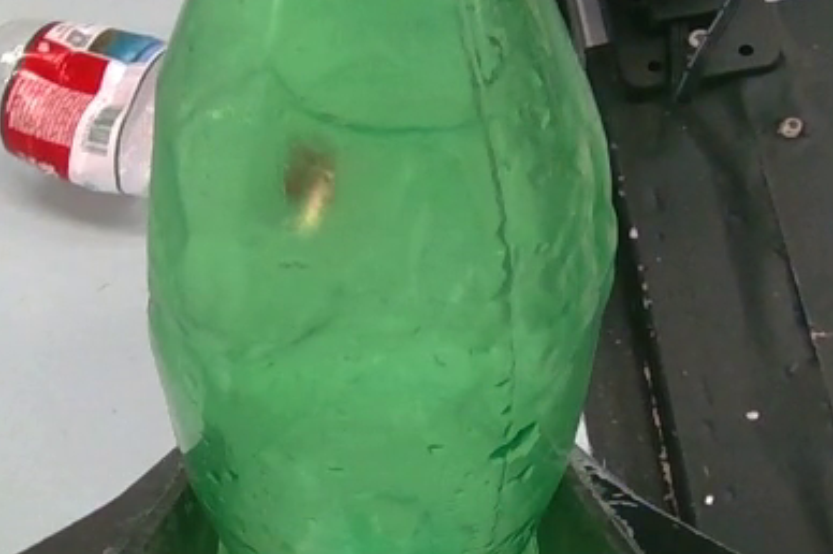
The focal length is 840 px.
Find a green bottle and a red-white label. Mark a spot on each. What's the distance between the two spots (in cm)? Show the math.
Green bottle: at (383, 222), depth ≈ 8.3 cm
Red-white label: at (69, 99), depth ≈ 37.5 cm
Difference in the image plane ≈ 17.6 cm
Depth difference = 37.5 − 8.3 = 29.2 cm
Total distance = √(difference in the image plane² + depth difference²) = √(17.6² + 29.2²) = 34.1 cm
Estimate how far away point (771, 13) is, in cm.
37.5
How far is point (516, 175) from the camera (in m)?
0.085
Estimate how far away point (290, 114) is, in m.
0.079
